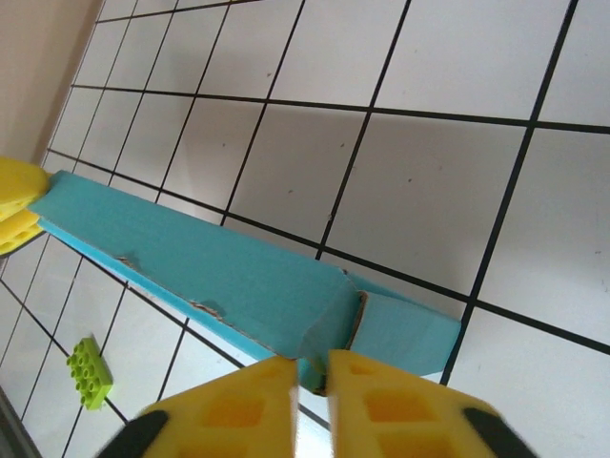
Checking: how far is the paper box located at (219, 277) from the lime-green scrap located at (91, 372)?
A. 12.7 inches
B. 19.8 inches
A
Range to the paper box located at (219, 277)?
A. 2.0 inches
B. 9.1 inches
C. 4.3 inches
C
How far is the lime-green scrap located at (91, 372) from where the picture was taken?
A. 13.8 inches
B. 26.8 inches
A
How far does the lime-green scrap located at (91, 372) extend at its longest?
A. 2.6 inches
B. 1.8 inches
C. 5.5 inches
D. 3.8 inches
A
